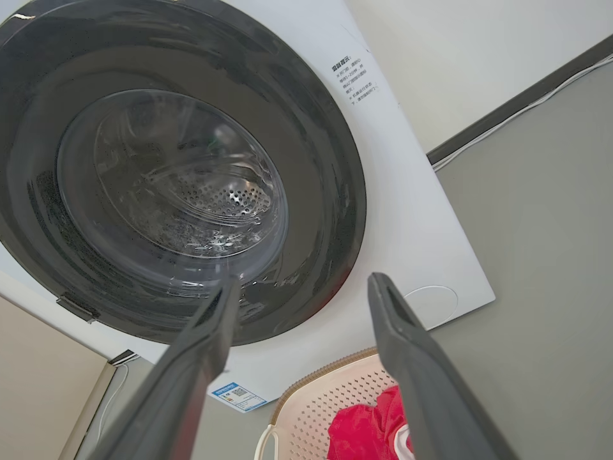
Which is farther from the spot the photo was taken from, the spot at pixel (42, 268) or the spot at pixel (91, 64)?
spot at pixel (42, 268)
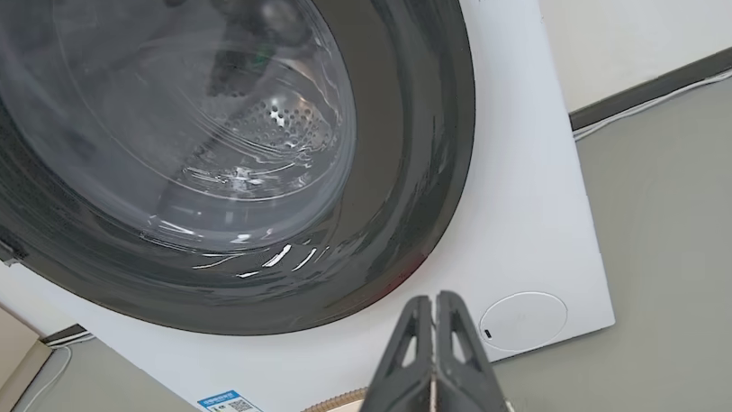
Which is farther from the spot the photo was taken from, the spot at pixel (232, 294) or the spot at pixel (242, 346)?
spot at pixel (242, 346)
